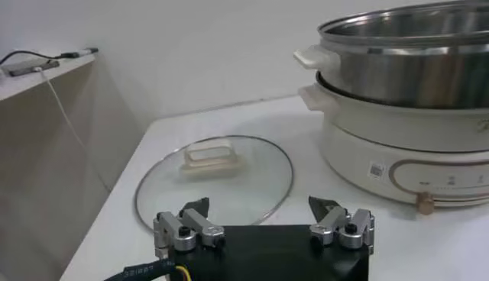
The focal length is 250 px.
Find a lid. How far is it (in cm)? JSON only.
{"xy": [231, 169], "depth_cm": 47.3}
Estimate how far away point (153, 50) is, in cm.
67.2
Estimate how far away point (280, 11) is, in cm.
64.3
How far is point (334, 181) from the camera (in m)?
0.402
